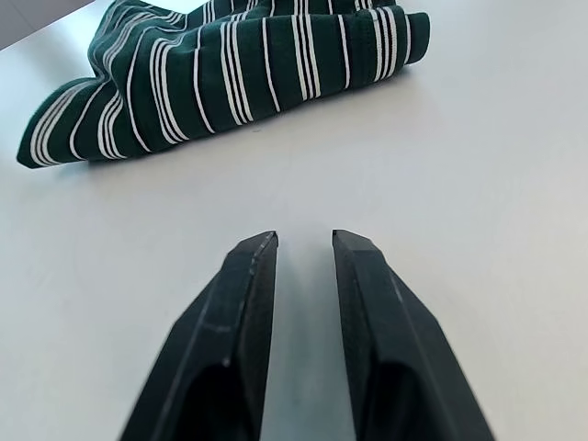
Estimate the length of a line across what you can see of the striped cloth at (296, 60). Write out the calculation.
Physical span ≈ 21.9 cm
Edges: (63, 85), (426, 47)
Span in the image = √((426 - 63)² + (85 - 47)²) = 365 px
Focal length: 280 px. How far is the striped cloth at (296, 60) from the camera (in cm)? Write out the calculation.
Distance from the camera = focal length · physical span / span in the image = 280 · 21.9 / 365 = 16.8 cm
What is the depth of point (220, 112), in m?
0.16
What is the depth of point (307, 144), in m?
0.16
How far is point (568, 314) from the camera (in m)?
0.09
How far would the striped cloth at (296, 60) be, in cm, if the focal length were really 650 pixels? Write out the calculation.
Distance from the camera = focal length · physical span / span in the image = 650 · 21.9 / 365 = 39.0 cm
